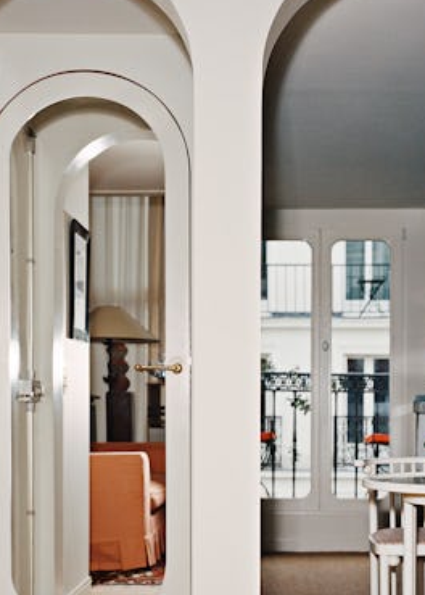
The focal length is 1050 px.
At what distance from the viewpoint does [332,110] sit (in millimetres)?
5184

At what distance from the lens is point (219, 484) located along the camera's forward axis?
2.84 metres

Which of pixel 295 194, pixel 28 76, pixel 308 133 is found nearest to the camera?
pixel 28 76

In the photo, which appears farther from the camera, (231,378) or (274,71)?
(274,71)

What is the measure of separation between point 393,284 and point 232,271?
4880 mm

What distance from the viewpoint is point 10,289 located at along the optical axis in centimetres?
394

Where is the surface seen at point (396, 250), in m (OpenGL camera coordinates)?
(1.34, 0.34, -7.63)

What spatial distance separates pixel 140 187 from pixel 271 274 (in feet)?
11.8

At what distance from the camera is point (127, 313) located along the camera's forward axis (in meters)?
4.09

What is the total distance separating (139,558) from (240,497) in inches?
48.0

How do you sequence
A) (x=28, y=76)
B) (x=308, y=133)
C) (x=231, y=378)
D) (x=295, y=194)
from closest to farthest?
(x=231, y=378)
(x=28, y=76)
(x=308, y=133)
(x=295, y=194)

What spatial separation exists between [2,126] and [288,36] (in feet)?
3.76

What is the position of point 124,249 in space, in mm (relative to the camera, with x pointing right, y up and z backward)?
(-342, 187, -4140)

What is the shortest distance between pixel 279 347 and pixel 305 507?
1.16 m

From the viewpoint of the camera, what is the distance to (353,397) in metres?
7.50

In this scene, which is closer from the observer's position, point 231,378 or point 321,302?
point 231,378

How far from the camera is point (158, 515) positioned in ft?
13.0

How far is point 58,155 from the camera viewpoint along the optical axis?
4.14m

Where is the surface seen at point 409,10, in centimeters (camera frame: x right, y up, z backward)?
(72, 103, -388)

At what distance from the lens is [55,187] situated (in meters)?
4.13

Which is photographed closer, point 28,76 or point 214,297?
point 214,297

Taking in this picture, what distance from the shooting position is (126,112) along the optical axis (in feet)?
13.5

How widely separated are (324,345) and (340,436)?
660 mm
